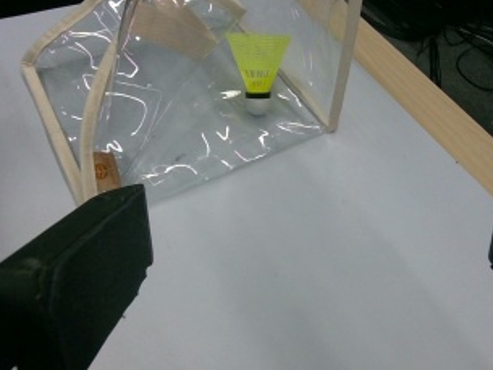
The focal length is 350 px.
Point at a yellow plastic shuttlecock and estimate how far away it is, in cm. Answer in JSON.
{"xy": [259, 49], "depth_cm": 33.7}
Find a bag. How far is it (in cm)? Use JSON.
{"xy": [186, 73], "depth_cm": 39.1}
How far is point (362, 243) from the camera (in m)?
0.312
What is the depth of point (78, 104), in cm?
34.3
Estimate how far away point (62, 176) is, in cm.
30.4
